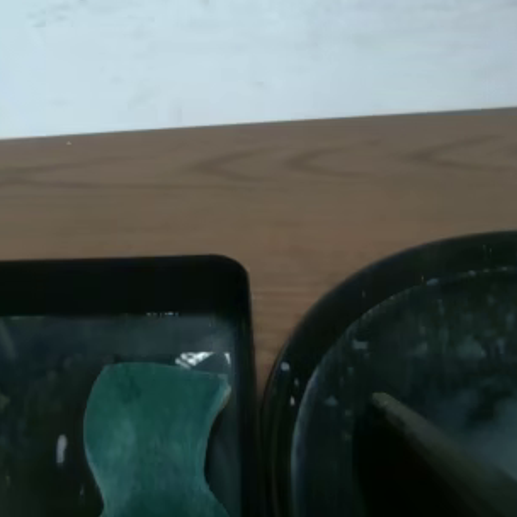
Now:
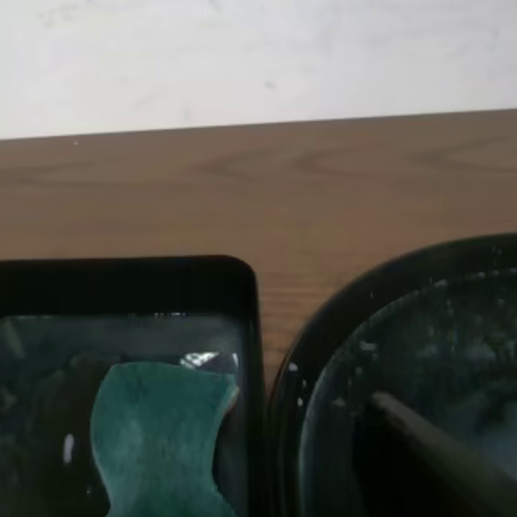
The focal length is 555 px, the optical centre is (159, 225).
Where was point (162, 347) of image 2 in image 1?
[155, 347]
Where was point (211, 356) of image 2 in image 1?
[206, 355]
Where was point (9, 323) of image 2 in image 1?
[2, 324]
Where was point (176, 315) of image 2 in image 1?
[168, 315]
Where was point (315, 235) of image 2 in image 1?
[307, 234]
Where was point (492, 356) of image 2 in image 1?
[482, 354]
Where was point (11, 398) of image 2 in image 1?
[4, 400]
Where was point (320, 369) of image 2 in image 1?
[312, 368]
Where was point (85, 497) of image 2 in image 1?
[79, 498]
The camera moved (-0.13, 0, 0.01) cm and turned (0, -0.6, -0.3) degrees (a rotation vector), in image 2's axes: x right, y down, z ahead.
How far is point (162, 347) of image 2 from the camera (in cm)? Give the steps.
Same point in image 1: (155, 347)
Lens distortion: small
Corrected for the turn = (155, 347) rotated by (0, 0.6, 0.3) degrees = (160, 347)
Shift in x = 160 - 162 = -2 px, too small to triangulate
Depth by eye: about 33.5 cm
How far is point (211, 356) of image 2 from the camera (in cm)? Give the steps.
Same point in image 1: (206, 355)
Lens distortion: small
Corrected for the turn = (206, 355) rotated by (0, 0.6, 0.3) degrees = (211, 355)
Shift in y = 355 - 356 = -1 px, too small to triangulate
Depth by eye: about 32.4 cm
